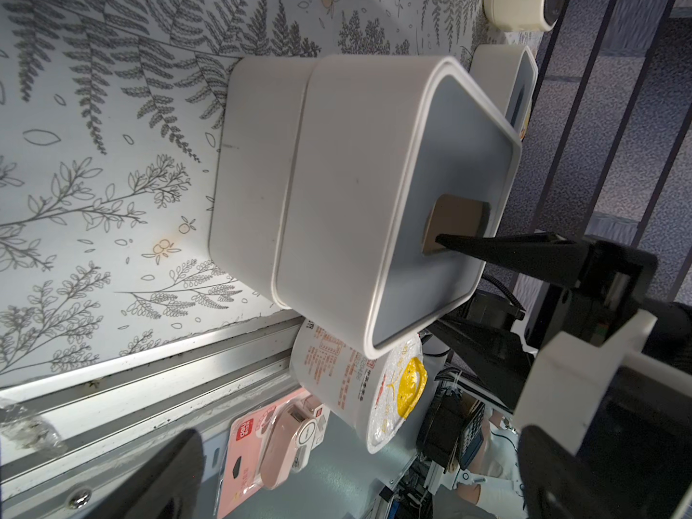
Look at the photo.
Operator: Is my end effector aligned on the top grey-lidded box near (353,194) inside 3 centimetres? (Y/N)
Robot: N.
Operator: The top grey-lidded box near (353,194) — depth in cm? Number only.
Robot: 13.2
